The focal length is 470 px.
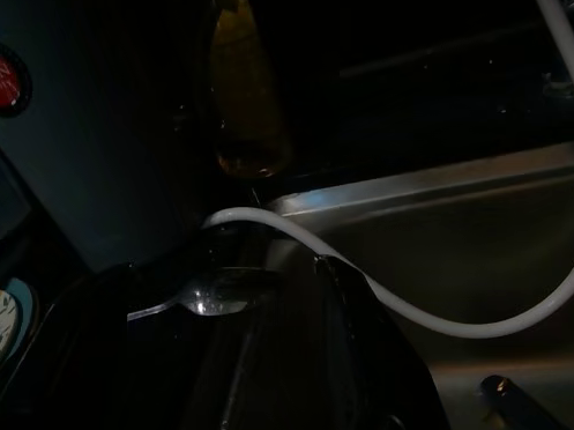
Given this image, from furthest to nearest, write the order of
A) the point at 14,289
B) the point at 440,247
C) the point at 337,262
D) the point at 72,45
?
1. the point at 440,247
2. the point at 14,289
3. the point at 72,45
4. the point at 337,262

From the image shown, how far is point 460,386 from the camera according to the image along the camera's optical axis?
421 mm

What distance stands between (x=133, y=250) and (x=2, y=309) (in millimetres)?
92

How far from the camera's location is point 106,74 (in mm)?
289

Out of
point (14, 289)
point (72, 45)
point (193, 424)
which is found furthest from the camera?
point (14, 289)

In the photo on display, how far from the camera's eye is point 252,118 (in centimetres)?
41.1

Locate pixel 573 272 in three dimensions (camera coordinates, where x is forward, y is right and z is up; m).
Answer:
(0.360, 0.213, -0.042)

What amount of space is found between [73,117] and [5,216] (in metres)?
0.219

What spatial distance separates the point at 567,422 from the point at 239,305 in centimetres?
29.1

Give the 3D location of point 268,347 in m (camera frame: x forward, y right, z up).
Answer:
(0.301, -0.012, -0.084)

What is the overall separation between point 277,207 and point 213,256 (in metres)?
0.086

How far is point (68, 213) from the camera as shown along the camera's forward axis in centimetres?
32.8

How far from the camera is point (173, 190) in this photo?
0.339 metres

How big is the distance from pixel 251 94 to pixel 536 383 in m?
0.345

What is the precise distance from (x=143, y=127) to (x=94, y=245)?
95mm

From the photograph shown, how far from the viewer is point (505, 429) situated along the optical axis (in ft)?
1.281

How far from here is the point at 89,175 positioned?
1.009 feet

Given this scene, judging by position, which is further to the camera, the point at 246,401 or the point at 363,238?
the point at 363,238

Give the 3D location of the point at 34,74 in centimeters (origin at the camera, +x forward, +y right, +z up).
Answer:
(27.1, -15.1, 8.4)

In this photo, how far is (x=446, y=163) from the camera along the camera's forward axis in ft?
1.225

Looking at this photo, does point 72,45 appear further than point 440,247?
No

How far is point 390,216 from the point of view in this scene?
1.247 feet

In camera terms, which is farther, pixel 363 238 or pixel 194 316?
pixel 363 238
